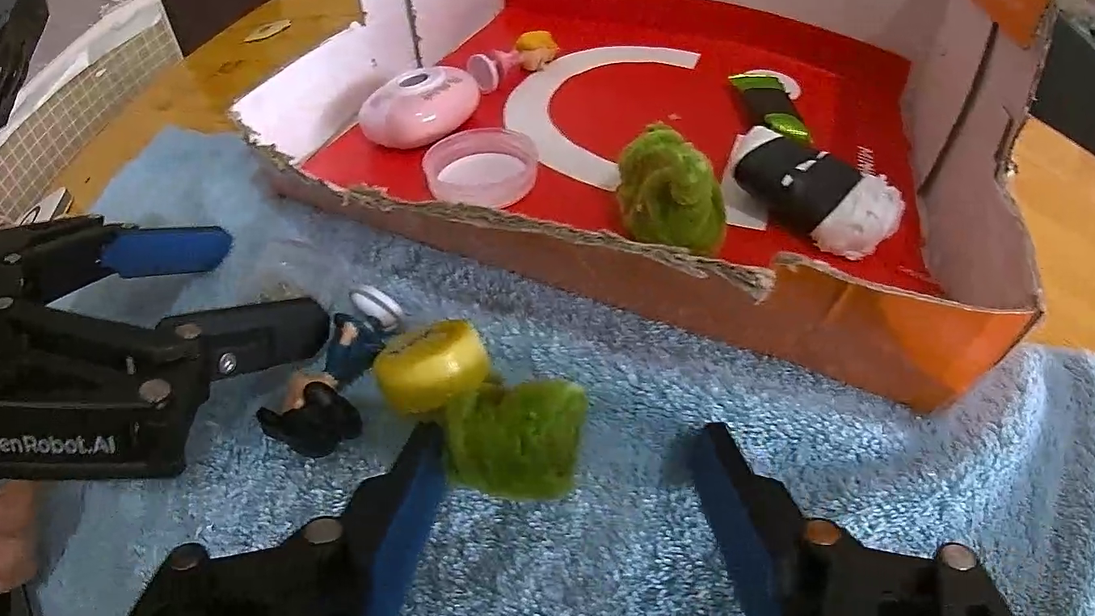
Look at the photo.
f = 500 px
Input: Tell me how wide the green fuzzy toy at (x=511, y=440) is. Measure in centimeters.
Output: 2.9cm
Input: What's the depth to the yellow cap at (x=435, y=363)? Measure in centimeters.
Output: 11.3cm
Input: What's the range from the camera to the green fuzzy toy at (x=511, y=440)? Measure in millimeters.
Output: 103mm
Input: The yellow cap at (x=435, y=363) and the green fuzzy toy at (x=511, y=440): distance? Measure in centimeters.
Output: 2.6cm
